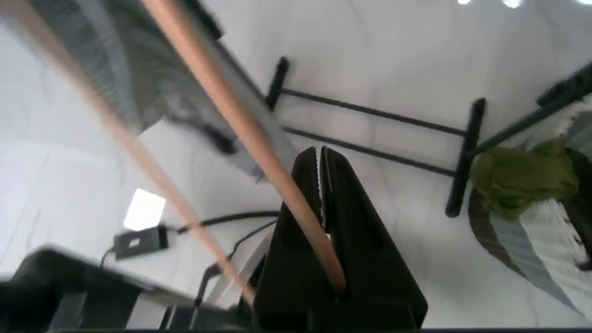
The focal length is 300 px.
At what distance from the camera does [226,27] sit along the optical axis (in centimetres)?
128.3

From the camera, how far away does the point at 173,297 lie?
444 millimetres

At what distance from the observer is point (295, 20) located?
1.212 meters

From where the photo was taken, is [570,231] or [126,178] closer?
[570,231]

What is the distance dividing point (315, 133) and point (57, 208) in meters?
1.154

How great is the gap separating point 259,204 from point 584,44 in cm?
121.5

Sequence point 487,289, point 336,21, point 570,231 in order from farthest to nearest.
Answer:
point 336,21
point 487,289
point 570,231

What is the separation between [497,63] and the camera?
101.2 cm

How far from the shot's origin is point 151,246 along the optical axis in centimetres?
111.7

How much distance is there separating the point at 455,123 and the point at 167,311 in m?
1.006

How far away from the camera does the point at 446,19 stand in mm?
1072

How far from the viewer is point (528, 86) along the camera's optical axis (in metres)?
0.978

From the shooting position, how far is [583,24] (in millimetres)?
968

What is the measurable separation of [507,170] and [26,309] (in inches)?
32.36

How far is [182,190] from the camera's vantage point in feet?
3.912

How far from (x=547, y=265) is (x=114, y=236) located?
1386mm

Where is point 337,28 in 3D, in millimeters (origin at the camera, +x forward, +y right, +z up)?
(1165, 168, 543)

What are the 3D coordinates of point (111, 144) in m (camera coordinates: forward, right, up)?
(1.288, -0.795, 0.096)

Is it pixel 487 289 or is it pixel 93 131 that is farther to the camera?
pixel 93 131

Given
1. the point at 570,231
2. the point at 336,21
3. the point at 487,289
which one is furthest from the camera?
the point at 336,21

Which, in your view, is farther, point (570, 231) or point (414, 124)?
point (414, 124)

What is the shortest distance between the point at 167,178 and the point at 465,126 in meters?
1.132

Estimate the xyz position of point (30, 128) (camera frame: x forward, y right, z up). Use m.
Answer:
(1.388, -1.248, 0.183)
